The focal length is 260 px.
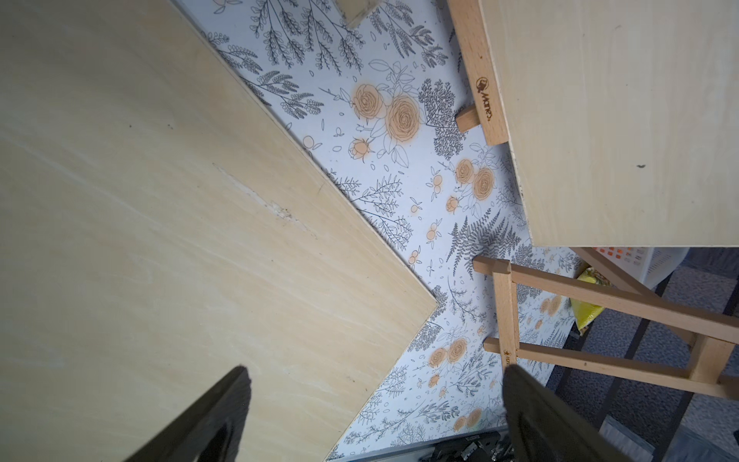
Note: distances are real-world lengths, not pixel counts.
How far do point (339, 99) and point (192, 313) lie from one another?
202 mm

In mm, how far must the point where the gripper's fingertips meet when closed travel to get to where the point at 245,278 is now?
163

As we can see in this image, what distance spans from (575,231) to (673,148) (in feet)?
0.37

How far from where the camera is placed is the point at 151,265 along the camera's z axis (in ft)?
0.60

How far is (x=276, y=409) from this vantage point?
0.866 feet

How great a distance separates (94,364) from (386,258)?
0.24m

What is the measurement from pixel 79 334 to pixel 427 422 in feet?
1.41

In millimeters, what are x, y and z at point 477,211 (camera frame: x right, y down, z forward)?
(139, -22, 347)

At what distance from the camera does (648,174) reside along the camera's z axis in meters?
0.22

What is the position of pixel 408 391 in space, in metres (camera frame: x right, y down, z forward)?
(0.051, 0.215, 0.368)

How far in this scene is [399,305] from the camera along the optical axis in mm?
307

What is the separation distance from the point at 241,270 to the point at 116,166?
0.10 metres

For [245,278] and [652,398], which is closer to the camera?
[245,278]

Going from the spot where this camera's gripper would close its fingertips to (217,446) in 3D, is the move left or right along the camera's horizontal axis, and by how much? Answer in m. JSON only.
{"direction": "left", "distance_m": 0.050}

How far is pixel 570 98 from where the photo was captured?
21.4 cm

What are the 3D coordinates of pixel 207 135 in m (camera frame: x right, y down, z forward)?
(-0.115, -0.061, 0.180)

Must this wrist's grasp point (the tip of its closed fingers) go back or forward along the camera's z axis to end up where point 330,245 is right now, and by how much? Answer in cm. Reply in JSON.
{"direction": "forward", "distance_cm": 15.2}

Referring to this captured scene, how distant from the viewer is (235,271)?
0.697ft

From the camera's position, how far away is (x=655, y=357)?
0.55m

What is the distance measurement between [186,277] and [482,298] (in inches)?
14.86

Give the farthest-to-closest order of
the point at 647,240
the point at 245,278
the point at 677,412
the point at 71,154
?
1. the point at 677,412
2. the point at 647,240
3. the point at 245,278
4. the point at 71,154

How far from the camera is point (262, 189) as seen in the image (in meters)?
0.20

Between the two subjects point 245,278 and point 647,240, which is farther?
point 647,240

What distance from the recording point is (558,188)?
0.886 ft

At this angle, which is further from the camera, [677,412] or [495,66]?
[677,412]

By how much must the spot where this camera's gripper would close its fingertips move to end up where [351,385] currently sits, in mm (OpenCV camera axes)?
(-26, 123, 213)

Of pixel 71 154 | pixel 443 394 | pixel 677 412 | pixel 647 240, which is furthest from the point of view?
pixel 677 412
